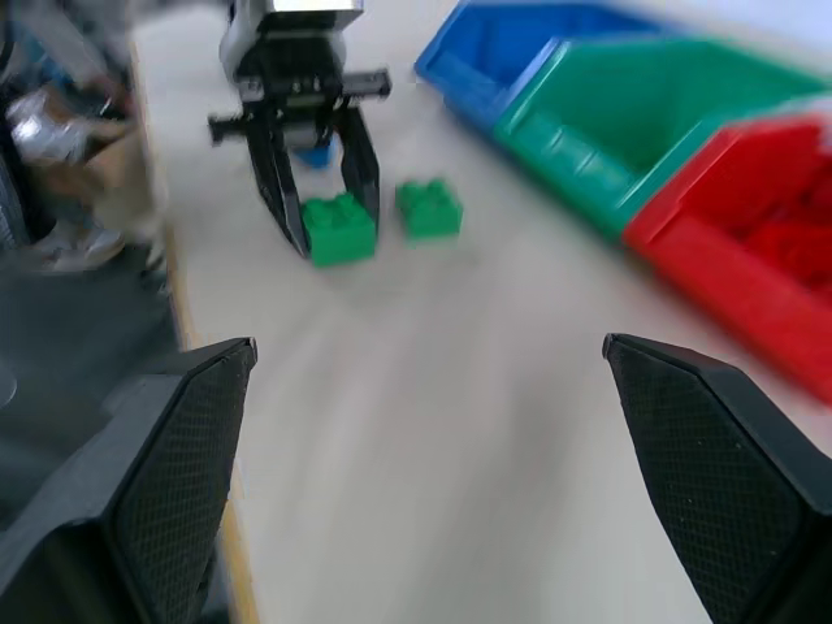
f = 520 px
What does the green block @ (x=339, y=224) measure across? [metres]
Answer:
0.032 metres.
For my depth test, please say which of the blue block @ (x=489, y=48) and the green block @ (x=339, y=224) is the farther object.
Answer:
The blue block.
